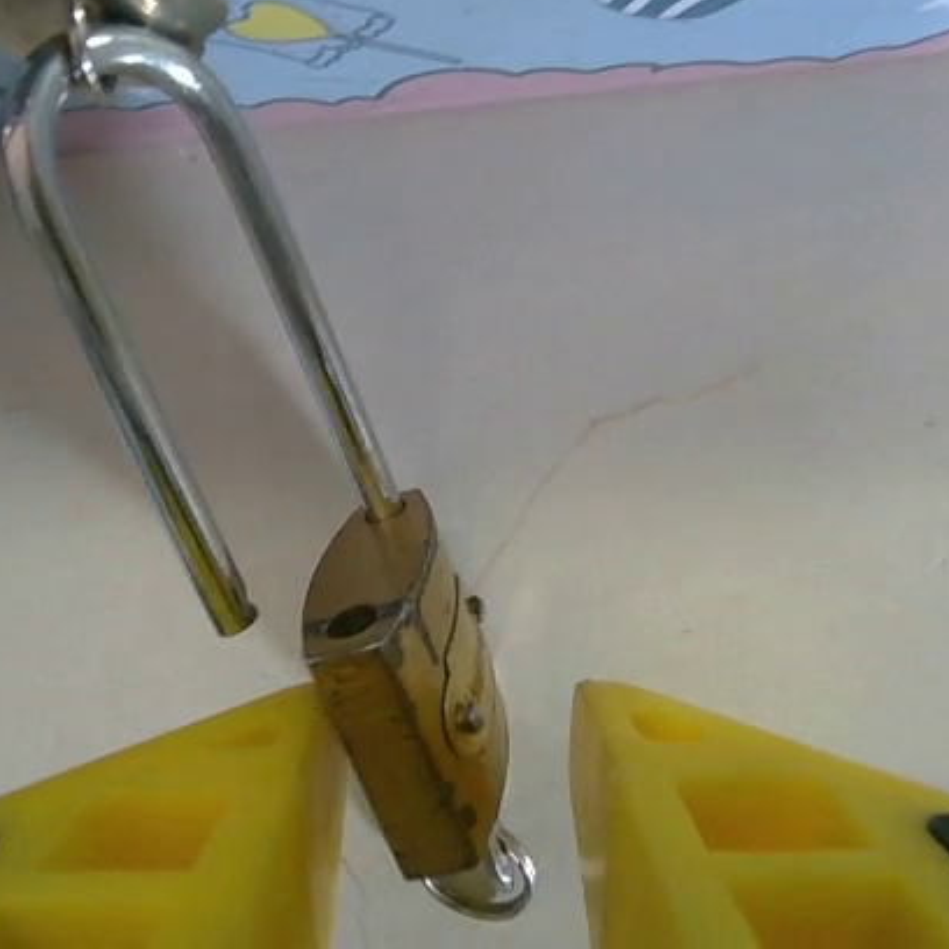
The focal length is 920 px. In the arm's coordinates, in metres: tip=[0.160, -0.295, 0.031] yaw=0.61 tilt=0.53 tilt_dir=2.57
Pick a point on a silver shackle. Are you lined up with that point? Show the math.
Silver shackle: at (117, 52)
Spot straight below the gripper: (456, 729)
Gap right in the picture ≈ -0.023 m
Gap up in the picture ≈ 0.063 m
Picture right, in the arm's axes = (cos(yaw), sin(yaw)) = (cos(0.61), sin(0.61)) = (0.820, 0.573)
Picture up, in the arm's axes = (-sin(yaw), cos(yaw)) = (-0.573, 0.820)
Move = gap right · picture right + gap up · picture up = -0.023 · (0.820, 0.573) + 0.063 · (-0.573, 0.820) = (-0.055, 0.038) m
New position = tip + move = (0.160, -0.295) + (-0.055, 0.038) = (0.105, -0.257) m
Distance to move = √((-0.055)² + 0.038²) = 0.067 m
Lined up (within 0.02 m)? 0.067 ≥ 0.02, so no
